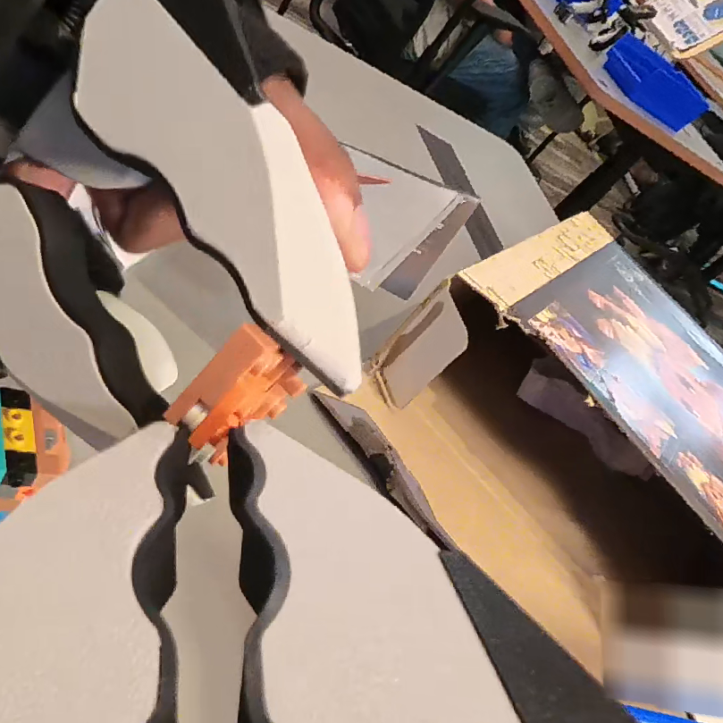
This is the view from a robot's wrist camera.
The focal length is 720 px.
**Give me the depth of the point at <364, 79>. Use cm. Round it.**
approx. 80 cm

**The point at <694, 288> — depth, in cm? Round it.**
approx. 430 cm

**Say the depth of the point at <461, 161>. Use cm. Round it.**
approx. 82 cm

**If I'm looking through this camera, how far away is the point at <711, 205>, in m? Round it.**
approx. 3.79 m

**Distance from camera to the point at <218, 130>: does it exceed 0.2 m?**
no

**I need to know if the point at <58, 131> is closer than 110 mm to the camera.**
no

